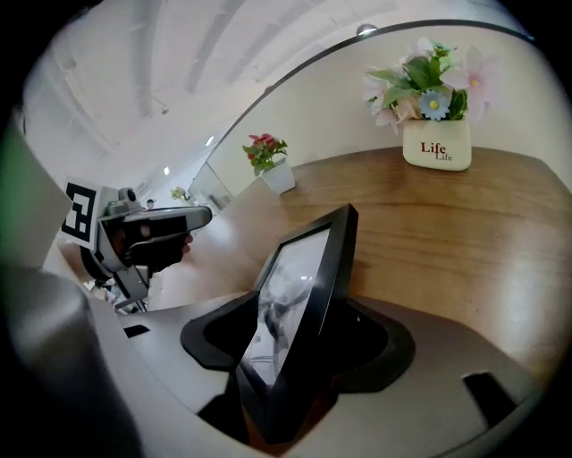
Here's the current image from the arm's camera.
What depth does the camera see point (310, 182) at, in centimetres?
31 cm.
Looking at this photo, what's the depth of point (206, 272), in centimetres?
24 cm.
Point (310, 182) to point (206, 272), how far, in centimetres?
30 cm.
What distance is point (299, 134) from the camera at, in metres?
0.37 m.
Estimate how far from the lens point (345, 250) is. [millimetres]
83 mm.
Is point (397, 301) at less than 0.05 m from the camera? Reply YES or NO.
NO.
